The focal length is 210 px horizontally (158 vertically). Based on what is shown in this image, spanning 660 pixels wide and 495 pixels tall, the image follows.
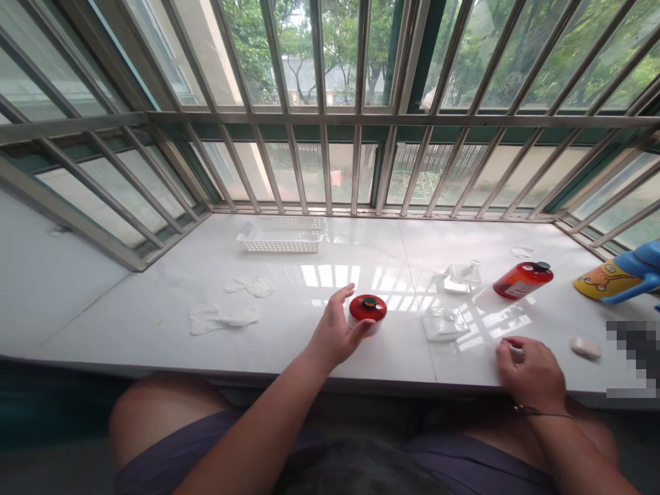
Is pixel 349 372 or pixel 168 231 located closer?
pixel 349 372

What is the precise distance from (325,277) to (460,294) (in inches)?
33.94

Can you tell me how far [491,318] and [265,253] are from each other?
143.9 centimetres

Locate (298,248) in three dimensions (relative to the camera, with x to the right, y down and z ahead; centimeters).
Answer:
(-9.5, 0.3, 67.0)

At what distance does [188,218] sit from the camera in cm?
86.2

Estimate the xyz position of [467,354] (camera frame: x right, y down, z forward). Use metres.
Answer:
(0.289, 0.295, 0.429)

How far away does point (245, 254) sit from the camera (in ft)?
2.40

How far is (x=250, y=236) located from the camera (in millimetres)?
735

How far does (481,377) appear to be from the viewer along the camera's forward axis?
0.40 m

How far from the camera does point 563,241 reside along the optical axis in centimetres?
71.5

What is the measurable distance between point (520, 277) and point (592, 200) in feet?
2.10

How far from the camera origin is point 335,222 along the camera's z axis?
2.966 feet

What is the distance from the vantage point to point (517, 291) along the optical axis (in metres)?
0.48

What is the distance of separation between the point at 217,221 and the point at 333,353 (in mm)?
800

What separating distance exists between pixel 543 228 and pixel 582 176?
0.827 ft

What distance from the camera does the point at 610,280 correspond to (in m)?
0.46

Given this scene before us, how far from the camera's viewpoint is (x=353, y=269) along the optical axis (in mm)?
1288

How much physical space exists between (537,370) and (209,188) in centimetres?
118.8

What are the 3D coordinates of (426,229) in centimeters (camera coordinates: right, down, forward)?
(39.2, -9.5, 83.0)
